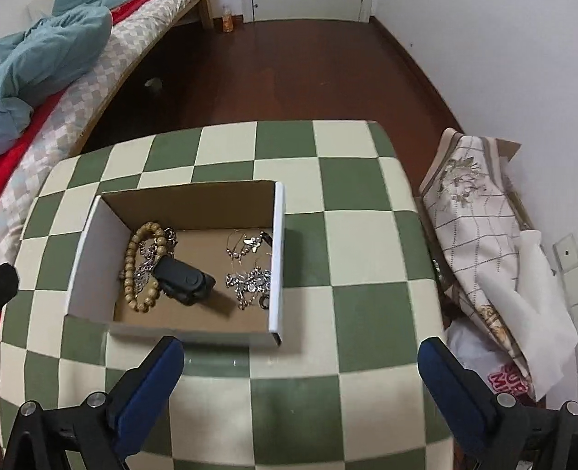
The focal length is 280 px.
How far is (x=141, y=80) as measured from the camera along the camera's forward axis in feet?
4.264

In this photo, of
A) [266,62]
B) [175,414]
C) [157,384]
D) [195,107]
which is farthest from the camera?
[266,62]

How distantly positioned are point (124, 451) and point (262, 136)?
356 millimetres

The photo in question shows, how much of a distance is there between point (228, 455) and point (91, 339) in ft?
0.598

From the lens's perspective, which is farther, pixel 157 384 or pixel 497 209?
pixel 497 209

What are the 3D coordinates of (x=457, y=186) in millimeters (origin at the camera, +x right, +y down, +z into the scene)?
(389, -121, 570)

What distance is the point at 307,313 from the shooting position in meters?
0.244

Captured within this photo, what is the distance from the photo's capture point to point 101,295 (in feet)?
0.735

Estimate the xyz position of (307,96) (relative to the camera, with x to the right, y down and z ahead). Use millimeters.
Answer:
(74, -600, 1124)

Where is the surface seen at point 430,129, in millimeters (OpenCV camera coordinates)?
(591, -459, 1039)

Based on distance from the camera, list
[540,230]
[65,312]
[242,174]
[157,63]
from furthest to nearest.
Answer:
[157,63] > [540,230] > [242,174] > [65,312]

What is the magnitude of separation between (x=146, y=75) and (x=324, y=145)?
5.143ft

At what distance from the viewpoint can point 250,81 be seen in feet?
3.948

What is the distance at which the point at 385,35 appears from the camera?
1.508 meters

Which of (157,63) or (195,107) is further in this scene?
(157,63)

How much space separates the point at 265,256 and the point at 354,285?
8.9 centimetres

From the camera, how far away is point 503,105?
2.138 ft

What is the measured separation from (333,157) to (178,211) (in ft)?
0.629

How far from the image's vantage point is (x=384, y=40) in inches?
59.42

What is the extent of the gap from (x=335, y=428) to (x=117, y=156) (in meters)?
0.438

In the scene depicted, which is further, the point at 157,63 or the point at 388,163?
the point at 157,63

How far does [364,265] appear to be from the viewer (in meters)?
0.265

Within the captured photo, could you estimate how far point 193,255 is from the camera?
273 millimetres
